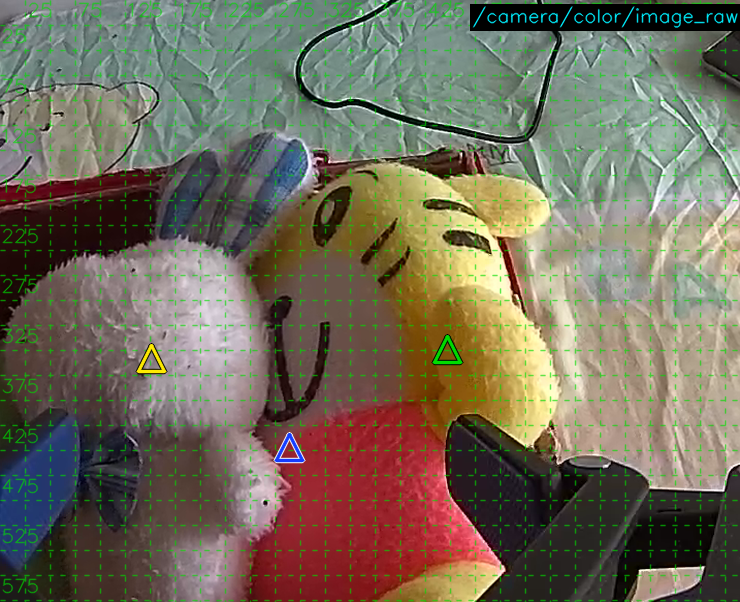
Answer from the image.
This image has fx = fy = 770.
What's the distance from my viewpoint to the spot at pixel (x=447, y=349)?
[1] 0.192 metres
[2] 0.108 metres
[1]
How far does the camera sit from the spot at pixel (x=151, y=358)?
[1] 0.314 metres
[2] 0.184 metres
[2]
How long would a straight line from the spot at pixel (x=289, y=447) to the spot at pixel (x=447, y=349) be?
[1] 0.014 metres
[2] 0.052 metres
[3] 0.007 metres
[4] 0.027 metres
[2]
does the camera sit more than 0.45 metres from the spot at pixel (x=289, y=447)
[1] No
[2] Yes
[1]
